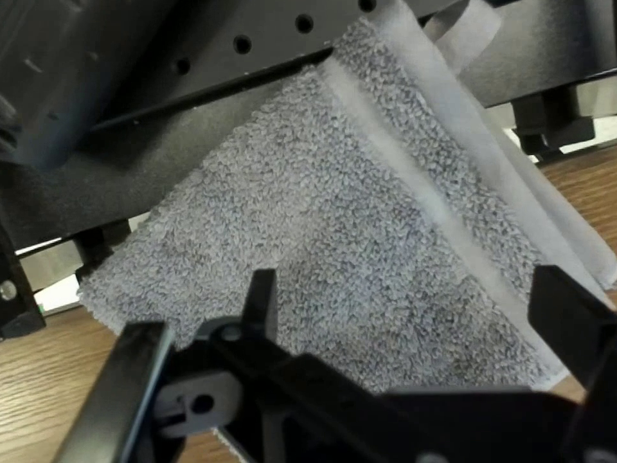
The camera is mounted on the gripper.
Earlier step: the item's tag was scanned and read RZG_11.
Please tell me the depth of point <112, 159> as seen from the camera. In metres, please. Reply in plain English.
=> From the lens, point <112, 159> is about 0.218 m away.
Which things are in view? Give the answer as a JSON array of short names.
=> ["grey towel", "black gripper", "dark panel with round holes", "wood-grain surface"]
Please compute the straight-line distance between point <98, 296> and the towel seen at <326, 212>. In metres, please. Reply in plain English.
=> In the real scene, point <98, 296> and the towel seen at <326, 212> are separated by 0.106 m, point to point.
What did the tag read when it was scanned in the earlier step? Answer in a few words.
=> RZG_11
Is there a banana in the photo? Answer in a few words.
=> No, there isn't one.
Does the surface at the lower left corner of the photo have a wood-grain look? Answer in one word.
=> Yes
